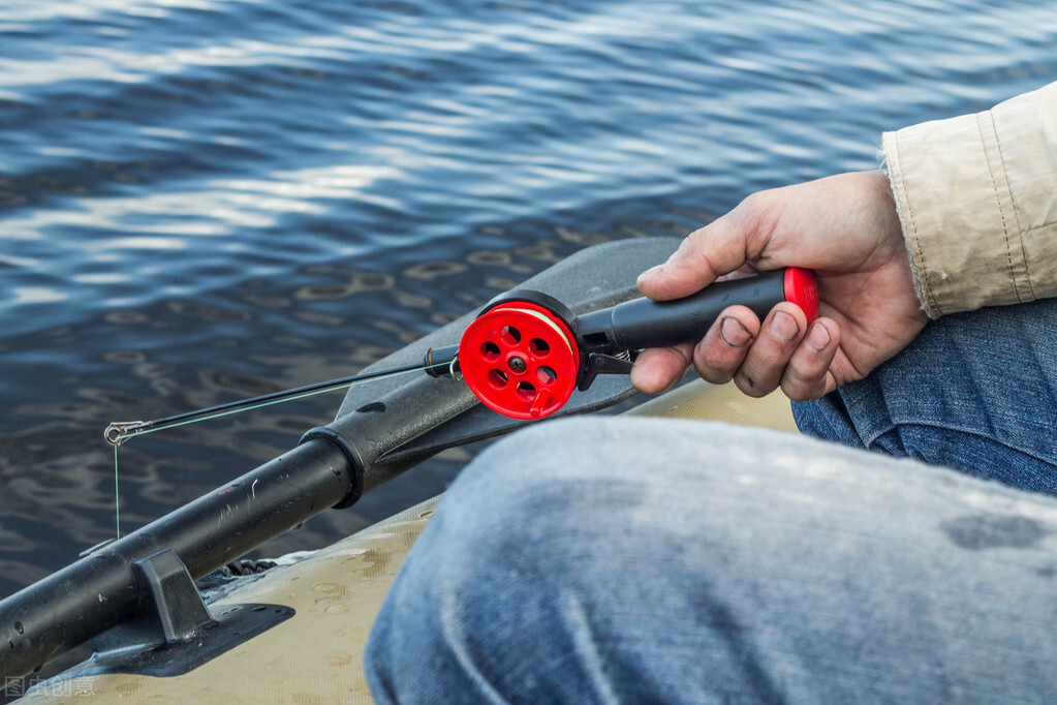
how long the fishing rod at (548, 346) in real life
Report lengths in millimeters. 340 mm end to end.
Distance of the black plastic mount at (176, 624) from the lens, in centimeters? Roughly 77.4 cm.
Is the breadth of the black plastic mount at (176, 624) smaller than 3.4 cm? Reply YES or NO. NO.
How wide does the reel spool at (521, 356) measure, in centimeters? It measures about 5.8 cm.
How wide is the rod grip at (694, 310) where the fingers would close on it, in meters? Approximately 0.020 m.
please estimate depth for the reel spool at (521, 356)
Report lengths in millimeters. Depth: 732 mm.
